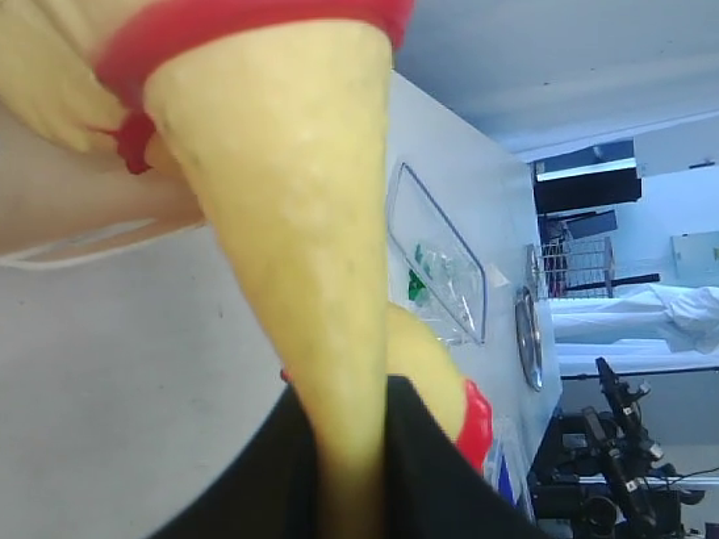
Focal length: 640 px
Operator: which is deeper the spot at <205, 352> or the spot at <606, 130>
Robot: the spot at <606, 130>
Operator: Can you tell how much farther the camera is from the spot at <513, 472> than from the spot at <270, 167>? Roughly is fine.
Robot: 1151 mm
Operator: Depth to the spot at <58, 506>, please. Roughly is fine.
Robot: 324 mm
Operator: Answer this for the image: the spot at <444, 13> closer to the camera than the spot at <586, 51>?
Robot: yes
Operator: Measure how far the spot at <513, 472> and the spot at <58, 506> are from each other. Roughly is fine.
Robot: 1047 mm
